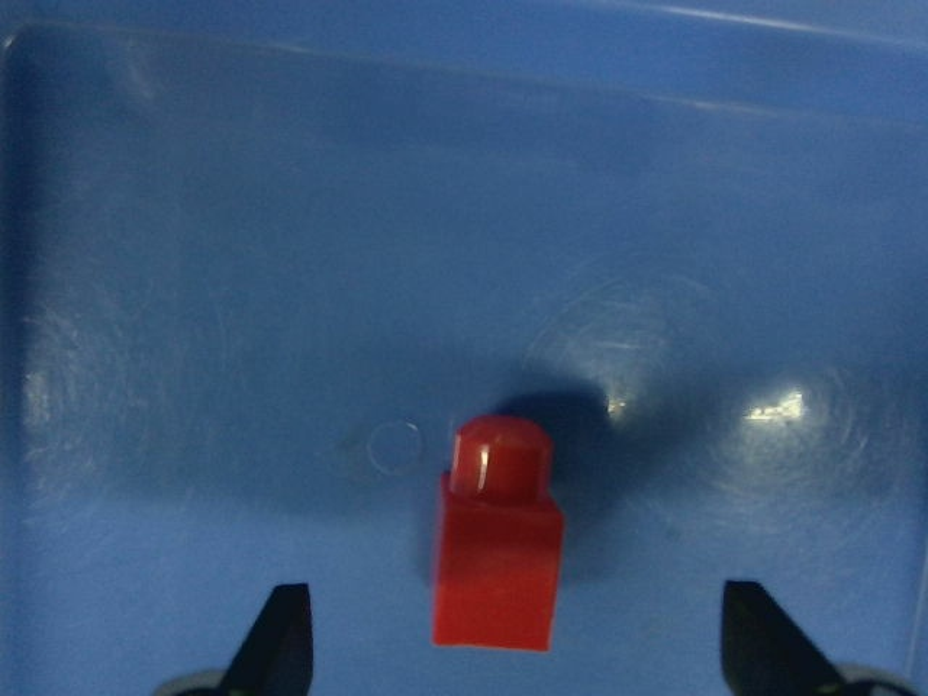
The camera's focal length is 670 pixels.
**Which side of the fingers is the red block near (498,545) on, and how far over in mm? Roughly is fine. Spell it out.**
Five millimetres left.

**In the gripper's own coordinates, how far up or down is the red block near (498,545) from its approach axis in mm? Roughly is fine. Spell it out.**
Seven millimetres up.

**Measured only along the gripper's pointing direction, how far away from the fingertips is the red block near (498,545) in mm? Roughly is fine. Spell it out.**
Eleven millimetres.

